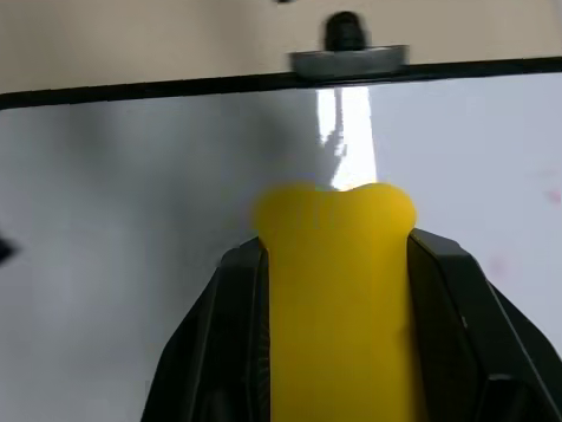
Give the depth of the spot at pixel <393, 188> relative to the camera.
9.8 centimetres.
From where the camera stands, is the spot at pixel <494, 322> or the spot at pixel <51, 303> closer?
The spot at pixel <494, 322>.
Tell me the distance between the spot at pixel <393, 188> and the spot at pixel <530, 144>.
4.4 centimetres.
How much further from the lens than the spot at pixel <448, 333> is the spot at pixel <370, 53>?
4.8 centimetres.
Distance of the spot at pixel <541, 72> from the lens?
12.0 centimetres.
